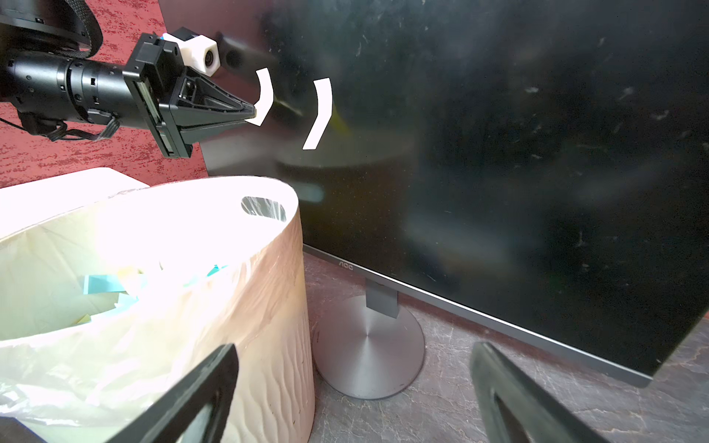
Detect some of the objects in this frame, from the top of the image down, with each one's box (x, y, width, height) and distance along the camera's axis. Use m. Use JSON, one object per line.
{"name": "black computer monitor", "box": [160, 0, 549, 386], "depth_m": 0.196}
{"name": "clear plastic bag", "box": [0, 177, 314, 265], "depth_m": 0.372}

